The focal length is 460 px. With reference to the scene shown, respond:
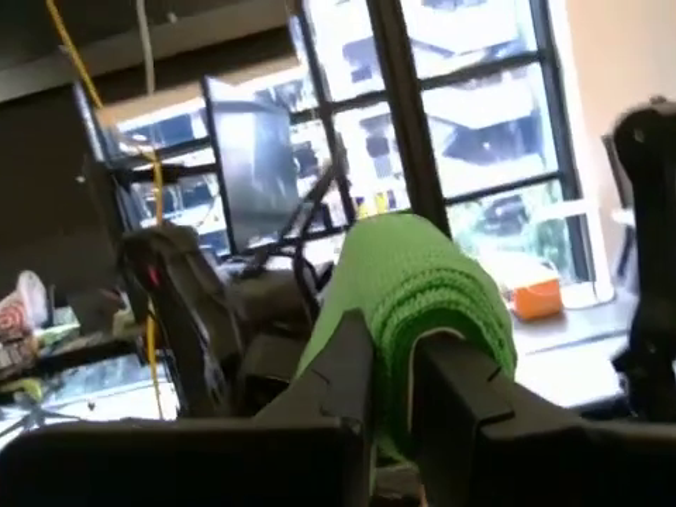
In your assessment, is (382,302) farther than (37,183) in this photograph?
No

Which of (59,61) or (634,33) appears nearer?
(634,33)

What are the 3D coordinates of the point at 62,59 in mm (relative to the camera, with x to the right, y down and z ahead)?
(-1743, -1225, 2861)

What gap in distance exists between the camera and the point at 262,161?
3.865 ft

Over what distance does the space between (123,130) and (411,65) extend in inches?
116.05

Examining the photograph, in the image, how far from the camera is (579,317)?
2730mm

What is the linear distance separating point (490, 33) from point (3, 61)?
10.151 feet

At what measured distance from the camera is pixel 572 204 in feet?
9.73

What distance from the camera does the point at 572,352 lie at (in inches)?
92.25

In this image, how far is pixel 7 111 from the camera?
297.9 centimetres

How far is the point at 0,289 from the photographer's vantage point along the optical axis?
10.342 ft

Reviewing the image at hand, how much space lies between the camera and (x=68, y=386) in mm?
3326

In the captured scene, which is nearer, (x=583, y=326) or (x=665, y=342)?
(x=665, y=342)

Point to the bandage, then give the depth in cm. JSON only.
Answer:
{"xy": [426, 304], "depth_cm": 9.0}

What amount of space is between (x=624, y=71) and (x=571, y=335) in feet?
5.08

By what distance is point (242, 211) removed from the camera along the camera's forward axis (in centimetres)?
100.6

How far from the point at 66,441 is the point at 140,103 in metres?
3.33

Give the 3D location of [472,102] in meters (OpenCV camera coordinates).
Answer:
(0.875, -0.986, 2.966)
